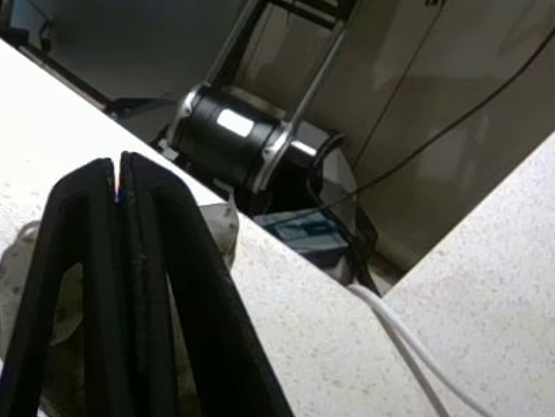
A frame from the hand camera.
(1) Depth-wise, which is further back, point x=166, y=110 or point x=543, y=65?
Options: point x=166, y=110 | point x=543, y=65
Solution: point x=166, y=110
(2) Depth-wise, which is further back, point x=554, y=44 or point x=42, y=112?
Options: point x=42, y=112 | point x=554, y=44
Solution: point x=554, y=44
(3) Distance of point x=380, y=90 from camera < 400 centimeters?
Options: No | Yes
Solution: Yes
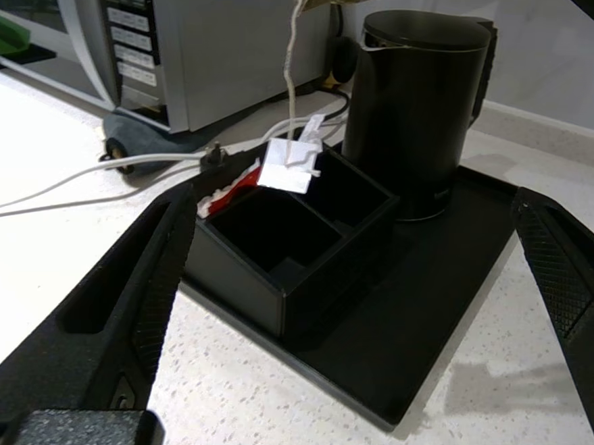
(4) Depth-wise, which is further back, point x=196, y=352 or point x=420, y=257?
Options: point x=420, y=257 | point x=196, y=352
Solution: point x=420, y=257
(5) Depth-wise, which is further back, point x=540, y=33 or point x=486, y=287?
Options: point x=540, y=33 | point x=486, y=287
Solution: point x=540, y=33
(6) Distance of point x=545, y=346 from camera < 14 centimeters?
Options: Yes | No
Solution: No
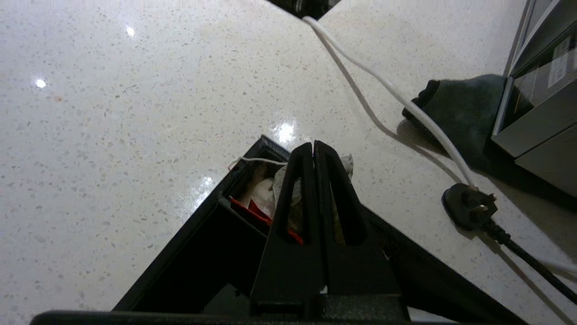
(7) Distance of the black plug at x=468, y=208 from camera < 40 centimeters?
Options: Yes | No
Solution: Yes
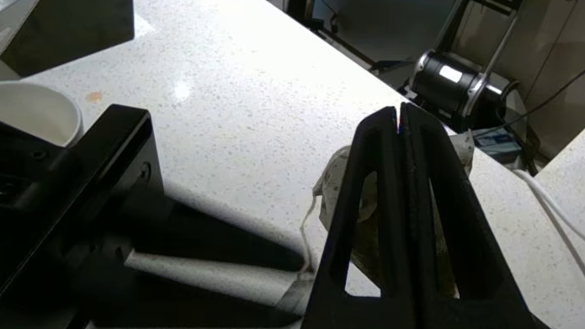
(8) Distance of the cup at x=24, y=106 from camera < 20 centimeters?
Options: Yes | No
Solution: No
